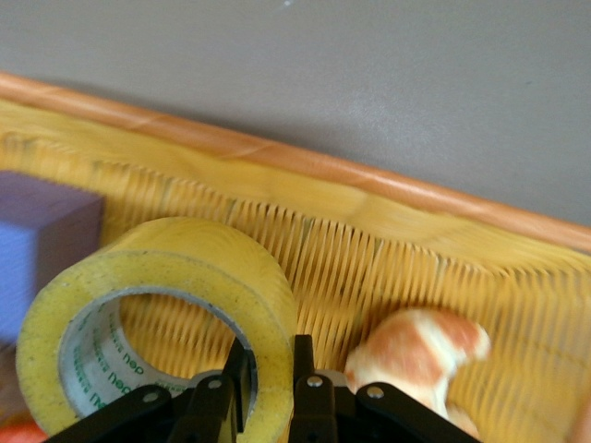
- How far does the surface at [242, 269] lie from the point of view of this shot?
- That's 13.2 cm.
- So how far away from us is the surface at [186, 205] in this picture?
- The surface at [186, 205] sits about 21.4 cm away.
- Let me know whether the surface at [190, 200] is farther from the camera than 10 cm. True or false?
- true
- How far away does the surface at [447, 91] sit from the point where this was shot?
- The surface at [447, 91] sits about 20.0 cm away.
